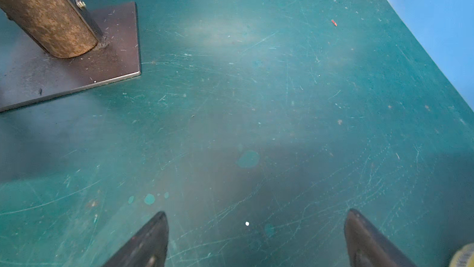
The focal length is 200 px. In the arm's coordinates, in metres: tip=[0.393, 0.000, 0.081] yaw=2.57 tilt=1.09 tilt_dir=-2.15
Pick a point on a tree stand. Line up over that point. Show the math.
Tree stand: pixel (66, 66)
Spot straight below the gripper: (255, 247)
Offset right in the image ≈ -0.227 m
Offset up in the image ≈ 0.169 m
Image right, in the arm's axes = (cos(yaw), sin(yaw)) = (cos(2.57), sin(2.57)) = (-0.841, 0.541)
Image up, in the arm's axes = (-sin(yaw), cos(yaw)) = (-0.541, -0.841)
Move = offset right · image right + offset up · image up = -0.227 · (-0.841, 0.541) + 0.169 · (-0.541, -0.841) = (0.099, -0.265) m
Goal = tip + move = (0.393, 0.000) + (0.099, -0.265) = (0.492, -0.265) m
Distance to move = √(0.099² + (-0.265)²) = 0.283 m
Already lined up (within 0.02 m)? 0.283 ≥ 0.02, so no
